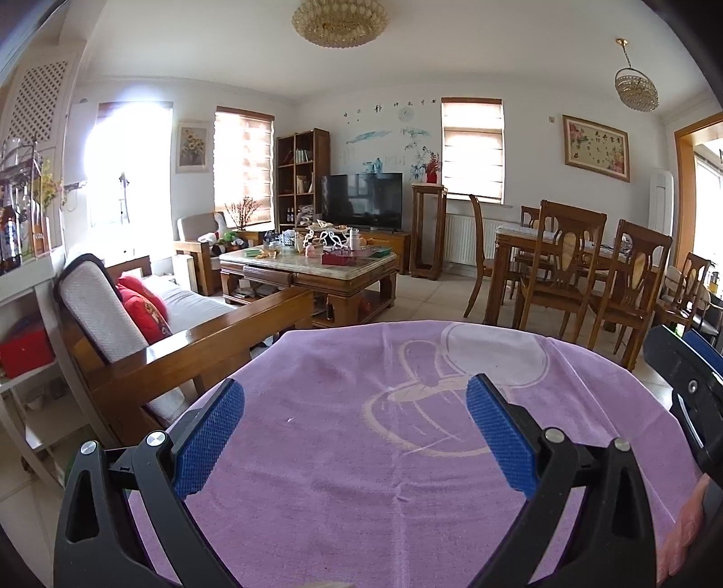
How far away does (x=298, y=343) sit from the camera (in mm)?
394

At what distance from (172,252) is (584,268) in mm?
4183

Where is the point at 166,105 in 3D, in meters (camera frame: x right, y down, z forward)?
(-2.473, -2.612, 2.337)

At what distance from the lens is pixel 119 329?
0.62m

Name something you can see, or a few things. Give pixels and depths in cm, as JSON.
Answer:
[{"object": "cluttered coffee table", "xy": [312, 267], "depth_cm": 200.5}, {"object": "purple cloth", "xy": [361, 475], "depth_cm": 20.3}, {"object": "red box", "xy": [338, 258], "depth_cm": 202.0}]

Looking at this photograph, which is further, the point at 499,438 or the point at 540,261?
the point at 540,261

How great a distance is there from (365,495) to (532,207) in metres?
3.88

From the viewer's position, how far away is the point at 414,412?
0.895 ft

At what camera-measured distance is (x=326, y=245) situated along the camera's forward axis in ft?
7.76

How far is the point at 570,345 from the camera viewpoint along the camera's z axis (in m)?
0.35

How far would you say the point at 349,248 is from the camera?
2224mm

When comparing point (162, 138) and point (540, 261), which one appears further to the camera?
point (162, 138)

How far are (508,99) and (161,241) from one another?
4.93 meters

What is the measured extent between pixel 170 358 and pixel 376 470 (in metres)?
0.76

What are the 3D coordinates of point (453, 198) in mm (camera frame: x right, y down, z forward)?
(1301, -1403, 3381)

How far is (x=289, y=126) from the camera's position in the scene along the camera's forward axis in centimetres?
427.1

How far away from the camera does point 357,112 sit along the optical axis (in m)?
3.69

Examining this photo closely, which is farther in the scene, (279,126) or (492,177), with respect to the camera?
(279,126)
